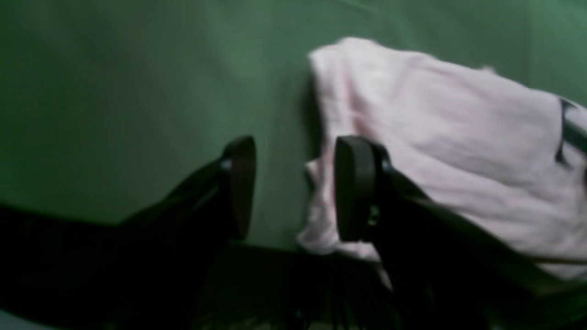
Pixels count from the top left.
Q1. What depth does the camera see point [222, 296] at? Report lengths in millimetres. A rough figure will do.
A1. 183 mm.

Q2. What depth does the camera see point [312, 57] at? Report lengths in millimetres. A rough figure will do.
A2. 187 mm.

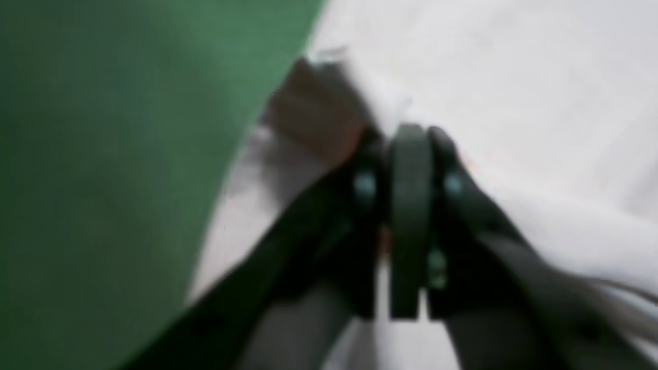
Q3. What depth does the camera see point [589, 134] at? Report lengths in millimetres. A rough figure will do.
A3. 167 mm.

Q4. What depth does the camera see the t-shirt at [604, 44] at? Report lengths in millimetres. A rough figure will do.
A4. 166 mm.

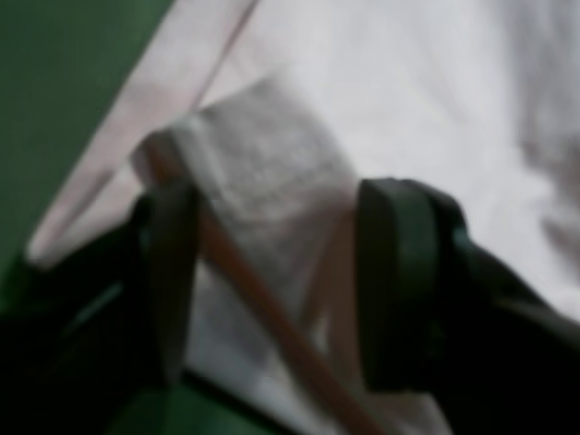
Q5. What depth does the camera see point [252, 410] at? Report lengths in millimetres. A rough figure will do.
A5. 146 mm.

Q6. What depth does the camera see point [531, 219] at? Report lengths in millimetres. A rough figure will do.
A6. 185 mm.

